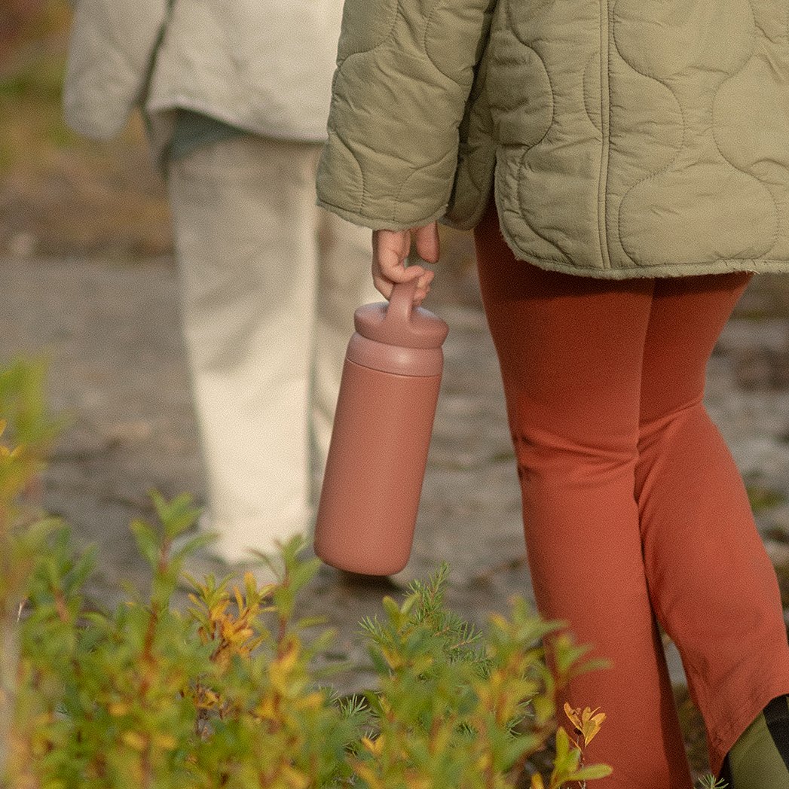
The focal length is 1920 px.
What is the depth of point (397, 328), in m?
1.458
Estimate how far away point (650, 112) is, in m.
1.295
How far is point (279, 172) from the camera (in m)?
1.940
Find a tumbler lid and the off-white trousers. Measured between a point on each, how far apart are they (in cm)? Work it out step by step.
Tumbler lid: pixel (400, 321), depth ≈ 145.8 cm
Off-white trousers: pixel (263, 328), depth ≈ 201.5 cm
Gap across the image ≈ 14.3 cm
Depth gap = 201.5 - 145.8 = 55.7 cm
Total distance = sqrt(gap across the image^2 + depth gap^2) = sqrt(14.3^2 + 55.7^2) = 57.5 cm
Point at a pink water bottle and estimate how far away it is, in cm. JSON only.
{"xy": [381, 436], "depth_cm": 145.9}
